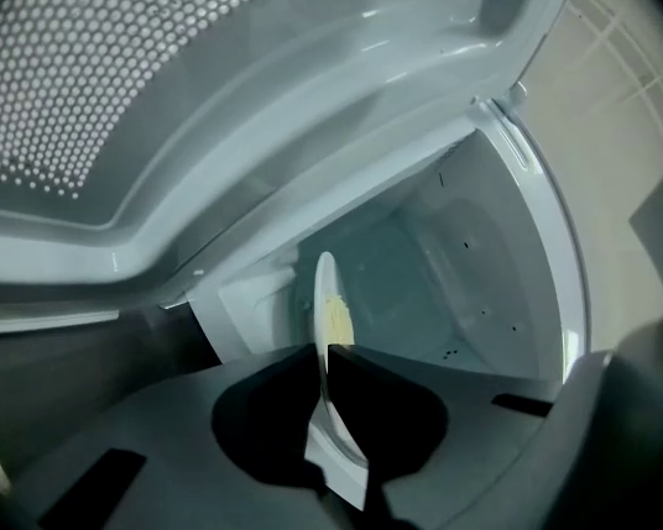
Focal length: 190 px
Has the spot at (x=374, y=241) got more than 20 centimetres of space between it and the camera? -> Yes.
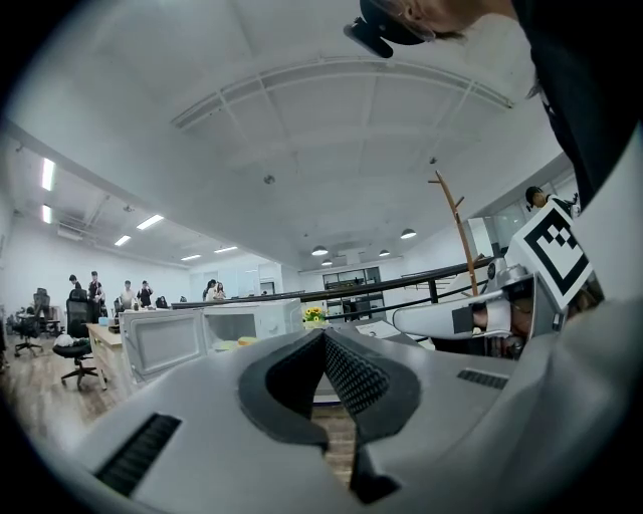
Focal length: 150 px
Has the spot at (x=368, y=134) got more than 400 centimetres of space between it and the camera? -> No.
